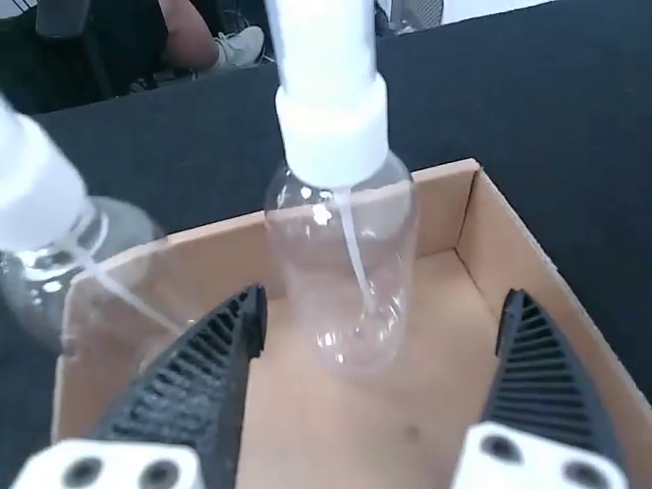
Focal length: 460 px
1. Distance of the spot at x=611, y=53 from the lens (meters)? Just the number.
0.280
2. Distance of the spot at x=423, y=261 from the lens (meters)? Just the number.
0.208
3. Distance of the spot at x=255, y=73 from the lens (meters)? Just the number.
0.303
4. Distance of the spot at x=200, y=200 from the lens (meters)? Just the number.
0.243
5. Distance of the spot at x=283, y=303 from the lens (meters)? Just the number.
0.205
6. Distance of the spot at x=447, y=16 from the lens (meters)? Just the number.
0.930
